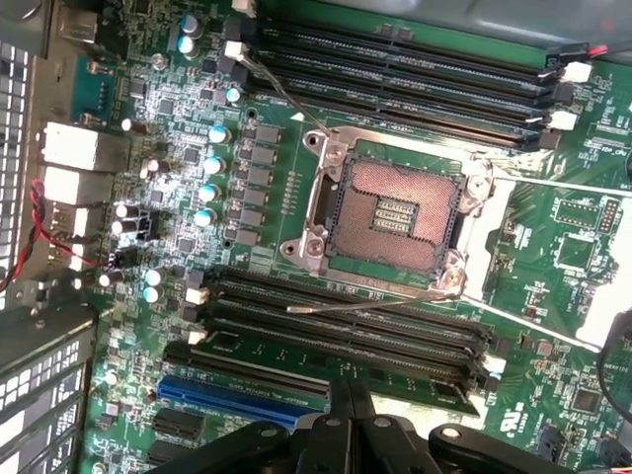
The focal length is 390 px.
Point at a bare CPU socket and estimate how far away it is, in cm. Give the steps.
Position in the image: (390, 212)
Edge pixels: (338, 205), (453, 227)
Size in pixels = √((453 - 338)² + (227 - 205)²) = 117 px
Physical size ≈ 5.8 cm
Depth = focal length × physical size / size in pixels = 390 × 5.8 / 117 = 19.3 cm
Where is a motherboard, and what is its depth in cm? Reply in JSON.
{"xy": [553, 386], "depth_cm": 20.2}
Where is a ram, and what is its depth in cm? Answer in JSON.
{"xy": [326, 357], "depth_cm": 20.0}
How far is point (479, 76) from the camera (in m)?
0.181
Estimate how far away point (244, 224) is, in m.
0.200
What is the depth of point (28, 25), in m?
0.153
